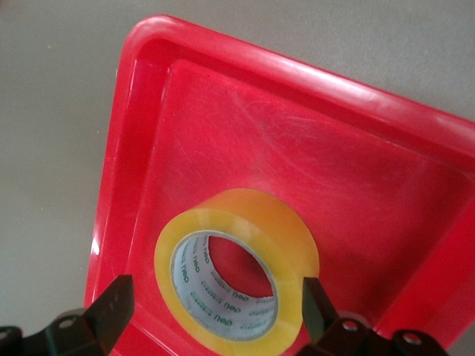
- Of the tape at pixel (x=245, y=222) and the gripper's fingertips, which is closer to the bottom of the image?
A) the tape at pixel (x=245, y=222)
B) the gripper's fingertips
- B
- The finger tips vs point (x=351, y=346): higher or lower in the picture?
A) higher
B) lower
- A
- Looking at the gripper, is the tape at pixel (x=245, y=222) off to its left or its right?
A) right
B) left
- A
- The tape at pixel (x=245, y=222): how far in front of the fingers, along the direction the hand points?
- 1.1 centimeters
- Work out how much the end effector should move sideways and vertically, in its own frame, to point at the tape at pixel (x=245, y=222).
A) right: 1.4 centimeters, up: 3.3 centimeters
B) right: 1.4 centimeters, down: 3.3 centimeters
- A
